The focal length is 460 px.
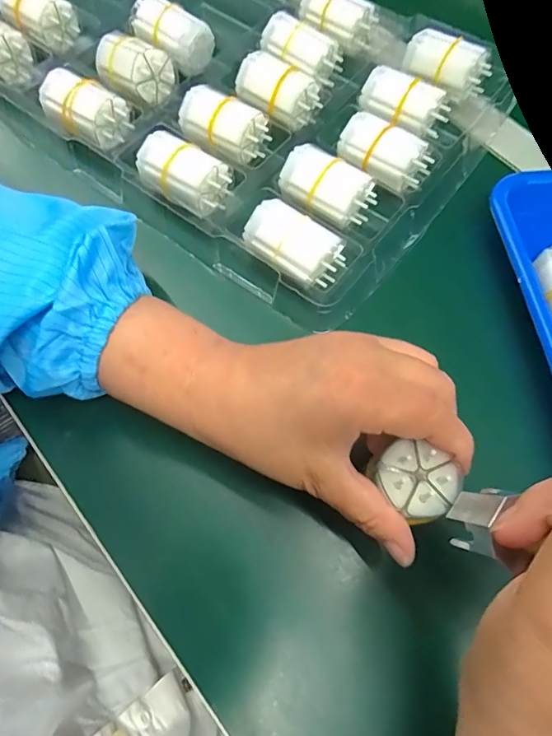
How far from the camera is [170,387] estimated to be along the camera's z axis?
222 mm

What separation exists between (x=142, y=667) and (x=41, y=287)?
262 mm

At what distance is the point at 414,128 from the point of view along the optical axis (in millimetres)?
348

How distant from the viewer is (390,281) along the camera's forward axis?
325mm

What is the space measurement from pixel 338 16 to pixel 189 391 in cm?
36.2

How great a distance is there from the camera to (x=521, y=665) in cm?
13.2

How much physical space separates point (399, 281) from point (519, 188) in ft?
0.341

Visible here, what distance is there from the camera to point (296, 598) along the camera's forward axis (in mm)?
417

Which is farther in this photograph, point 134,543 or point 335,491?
point 134,543

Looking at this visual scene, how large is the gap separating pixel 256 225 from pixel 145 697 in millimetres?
316

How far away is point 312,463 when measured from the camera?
0.209 metres

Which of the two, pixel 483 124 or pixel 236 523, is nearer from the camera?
pixel 483 124

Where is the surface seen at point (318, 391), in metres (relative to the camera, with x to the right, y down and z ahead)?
(0.018, 0.010, 0.196)

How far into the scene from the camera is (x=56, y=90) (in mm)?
346

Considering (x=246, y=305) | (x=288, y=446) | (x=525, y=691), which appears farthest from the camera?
(x=246, y=305)

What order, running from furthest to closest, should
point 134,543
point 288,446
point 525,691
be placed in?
point 134,543 > point 288,446 > point 525,691

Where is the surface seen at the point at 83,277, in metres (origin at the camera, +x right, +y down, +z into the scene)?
(-0.093, -0.044, 0.225)

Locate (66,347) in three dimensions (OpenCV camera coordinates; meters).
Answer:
(-0.102, -0.010, 0.226)

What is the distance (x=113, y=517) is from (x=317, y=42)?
1.408 ft

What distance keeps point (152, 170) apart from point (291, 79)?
0.126 meters

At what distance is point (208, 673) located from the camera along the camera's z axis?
0.402m

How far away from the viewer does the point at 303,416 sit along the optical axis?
0.652 feet

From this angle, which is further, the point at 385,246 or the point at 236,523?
the point at 236,523
